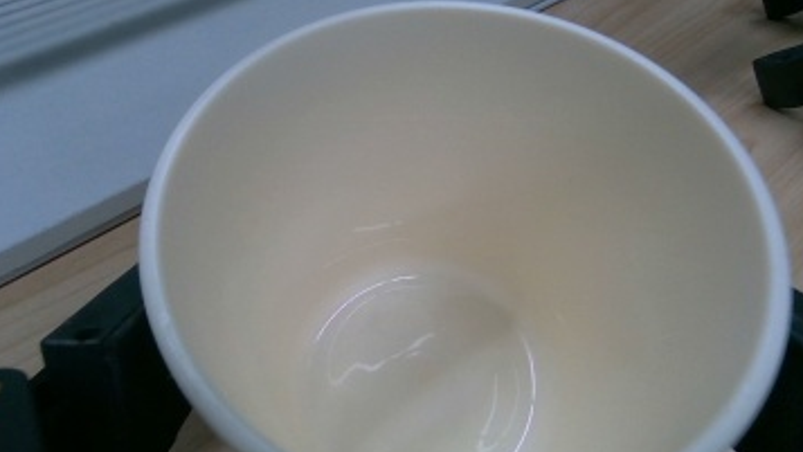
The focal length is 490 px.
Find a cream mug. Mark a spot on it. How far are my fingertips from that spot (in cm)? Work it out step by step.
Where the fingertips would meet: pixel (426, 257), depth ≈ 11.2 cm
Cream mug: pixel (466, 268), depth ≈ 12.6 cm
Forward = object depth − fingertip depth = 12.6 − 11.2 = 1.4 cm
Right of the fingertips ≈ 1.2 cm
Down from the fingertips ≈ 0.4 cm
Straight-line distance = √(forward² + right² + down²) = √(1.4² + 1.2² + 0.4²) = 1.9 cm
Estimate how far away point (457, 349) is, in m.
0.117
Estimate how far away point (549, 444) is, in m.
0.096
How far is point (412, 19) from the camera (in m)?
0.088
